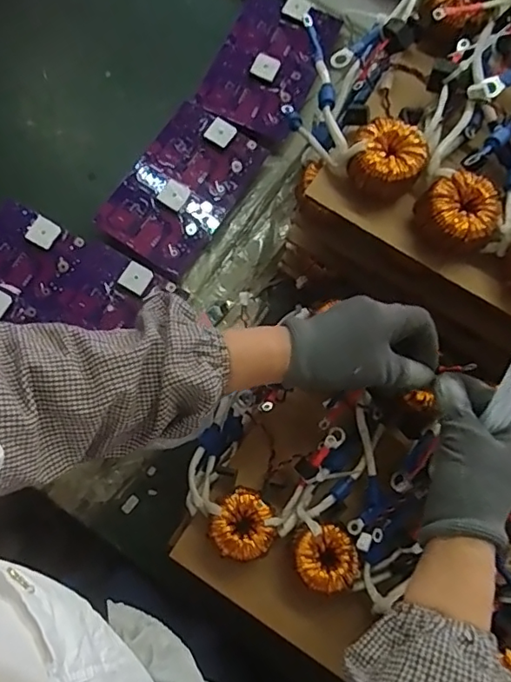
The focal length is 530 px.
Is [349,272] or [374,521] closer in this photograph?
[374,521]

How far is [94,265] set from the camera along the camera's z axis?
612mm

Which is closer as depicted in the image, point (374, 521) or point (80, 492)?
point (374, 521)

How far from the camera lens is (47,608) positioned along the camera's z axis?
241 millimetres

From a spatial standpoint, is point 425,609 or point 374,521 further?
point 374,521

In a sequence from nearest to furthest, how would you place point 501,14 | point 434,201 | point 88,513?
point 434,201 < point 501,14 < point 88,513

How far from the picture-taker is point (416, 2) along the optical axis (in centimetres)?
49.4

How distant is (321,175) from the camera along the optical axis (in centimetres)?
48.1

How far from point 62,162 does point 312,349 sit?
46.0 centimetres

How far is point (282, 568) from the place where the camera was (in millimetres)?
481

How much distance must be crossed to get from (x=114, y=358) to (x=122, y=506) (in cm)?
27.6

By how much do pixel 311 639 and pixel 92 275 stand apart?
440mm

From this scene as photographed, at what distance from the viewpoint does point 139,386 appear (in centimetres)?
36.6

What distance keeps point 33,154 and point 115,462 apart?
0.409m

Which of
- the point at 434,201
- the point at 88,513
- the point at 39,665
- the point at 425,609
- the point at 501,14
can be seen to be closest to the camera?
the point at 39,665

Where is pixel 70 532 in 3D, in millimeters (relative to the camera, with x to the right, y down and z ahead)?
(-277, 286, 759)

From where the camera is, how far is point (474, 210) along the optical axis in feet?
1.448

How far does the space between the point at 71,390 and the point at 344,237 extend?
11.49 inches

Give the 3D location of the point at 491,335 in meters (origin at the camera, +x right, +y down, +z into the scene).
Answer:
(0.216, -0.004, 0.505)

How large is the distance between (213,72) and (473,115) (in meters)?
0.350

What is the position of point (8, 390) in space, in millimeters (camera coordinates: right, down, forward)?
(-157, 32, 323)

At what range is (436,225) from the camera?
0.440 m

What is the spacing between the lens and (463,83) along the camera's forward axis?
0.470 metres
